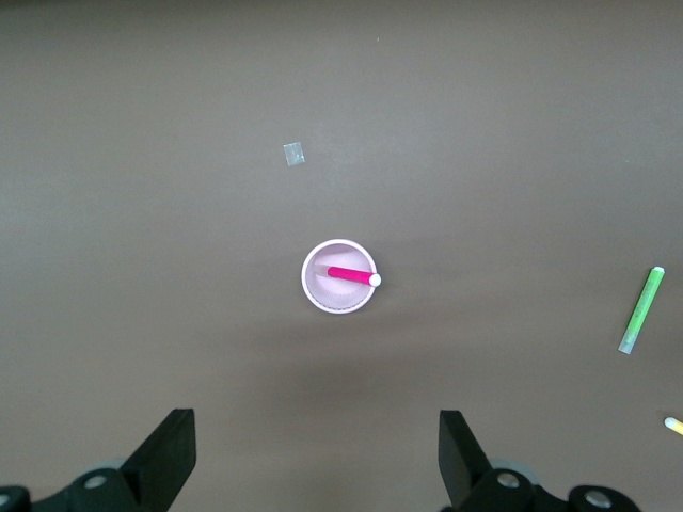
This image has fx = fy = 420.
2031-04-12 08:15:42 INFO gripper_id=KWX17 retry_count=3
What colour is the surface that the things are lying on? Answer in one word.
Grey
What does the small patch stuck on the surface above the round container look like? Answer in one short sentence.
It looks like a pale, shiny, slightly see-through square.
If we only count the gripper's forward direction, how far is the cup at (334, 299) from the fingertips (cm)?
about 39.1 cm
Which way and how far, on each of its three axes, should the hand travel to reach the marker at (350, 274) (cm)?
right by 1.7 cm, up by 1.3 cm, forward by 36.5 cm
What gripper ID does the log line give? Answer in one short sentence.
The gripper ID is KWX17.
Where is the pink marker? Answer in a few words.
In the small round container
